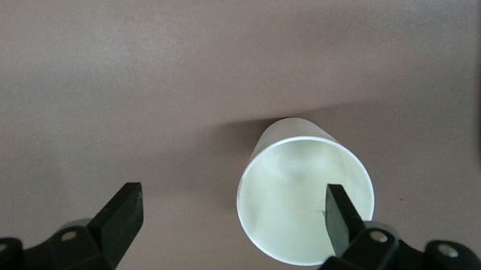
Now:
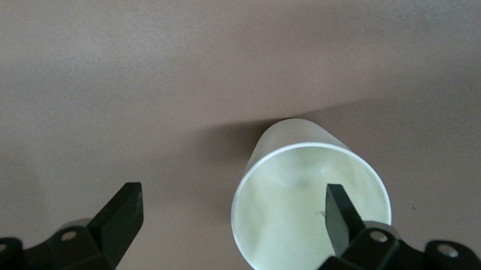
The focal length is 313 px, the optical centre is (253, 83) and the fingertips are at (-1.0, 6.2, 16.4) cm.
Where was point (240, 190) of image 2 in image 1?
[243, 183]
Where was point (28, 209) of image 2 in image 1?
[51, 200]
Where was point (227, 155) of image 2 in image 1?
[232, 151]
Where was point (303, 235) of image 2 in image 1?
[300, 223]
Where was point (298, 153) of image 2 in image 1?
[295, 147]
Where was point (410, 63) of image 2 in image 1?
[397, 68]
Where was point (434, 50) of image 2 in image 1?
[418, 56]
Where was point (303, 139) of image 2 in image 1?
[298, 133]
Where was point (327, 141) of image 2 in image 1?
[322, 137]
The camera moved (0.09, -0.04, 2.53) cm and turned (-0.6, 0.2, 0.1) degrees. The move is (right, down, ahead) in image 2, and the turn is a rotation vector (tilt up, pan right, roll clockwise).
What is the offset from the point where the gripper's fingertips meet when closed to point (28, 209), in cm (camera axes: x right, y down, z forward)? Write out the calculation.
Match in image 1: (51, 200)
Lens distortion: small
Without the rotation = (51, 200) rotated by (0.6, -0.2, -0.1) degrees = (50, 197)
Shift in x = 50 - 28 = 22 px
Pixels from centre = 50 - 253 = -203 px
Depth = (focal length · move right - pixels from centre · move ahead) / shift = (313 · 0.09 - (-203) · 2.53) / 22 = (28.17 - (-513.59)) / 22 = 541.76 / 22 = 24.6 cm
Right of the camera ≈ -17.9 cm
Down from the camera ≈ 10.1 cm
From the fingertips = (right, down, depth) - fingertips = (-17.9, 10.1, 24.6) - (-1.0, 6.2, 16.4) = (-16.9, 3.9, 8.2) cm
Is that point where the fingertips would close? no
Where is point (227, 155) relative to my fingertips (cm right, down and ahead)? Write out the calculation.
Match in image 1: (232, 151)
Lens distortion: small
Without the rotation = (232, 151) rotated by (0.6, -0.2, -0.1) degrees = (231, 148)
Shift in y = 148 - 155 = -7 px, too small to triangulate
Estimated depth ≈ 23.3 cm
Right of the camera = (x - centre x) · depth / focal length = (227 - 253) · 23.3 / 313 = -1.9 cm
Down from the camera = (y - centre y) · depth / focal length = (155 - 83) · 23.3 / 313 = 5.4 cm
From the fingertips = (right, down, depth) - fingertips = (-1.9, 5.4, 23.3) - (-1.0, 6.2, 16.4) = (-0.9, -0.8, 6.9) cm
Is that point where the fingertips would close? no
